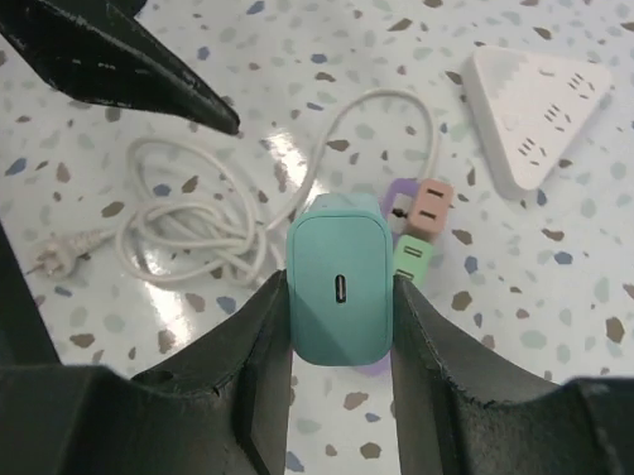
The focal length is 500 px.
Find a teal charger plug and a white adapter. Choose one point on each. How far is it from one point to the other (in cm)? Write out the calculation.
Teal charger plug: pixel (339, 243), depth ≈ 12.7 cm
White adapter: pixel (532, 101), depth ≈ 43.1 cm
Gap in the image plane ≈ 19.8 cm
Depth gap = 43.1 - 12.7 = 30.4 cm
Straight-line distance = √(gap in the image plane² + depth gap²) = √(19.8² + 30.4²) = 36.3 cm
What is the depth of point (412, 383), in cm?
9.5
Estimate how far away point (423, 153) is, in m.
0.458
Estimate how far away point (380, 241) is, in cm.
12.7
